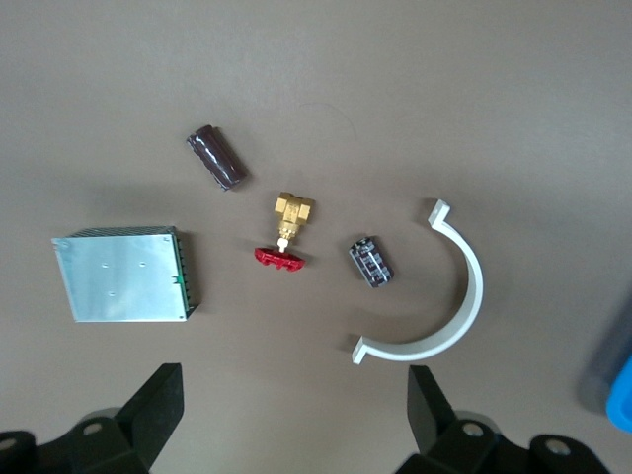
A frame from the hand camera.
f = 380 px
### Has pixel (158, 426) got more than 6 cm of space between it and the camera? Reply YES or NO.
YES

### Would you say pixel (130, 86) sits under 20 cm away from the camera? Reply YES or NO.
NO

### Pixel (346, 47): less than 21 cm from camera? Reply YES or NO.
NO

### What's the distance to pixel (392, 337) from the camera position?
44.0 cm

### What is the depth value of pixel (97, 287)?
40.6 cm

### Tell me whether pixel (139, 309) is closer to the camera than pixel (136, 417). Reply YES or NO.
NO

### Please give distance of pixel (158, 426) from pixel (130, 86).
35.7 cm

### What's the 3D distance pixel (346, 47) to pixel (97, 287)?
35.2 cm

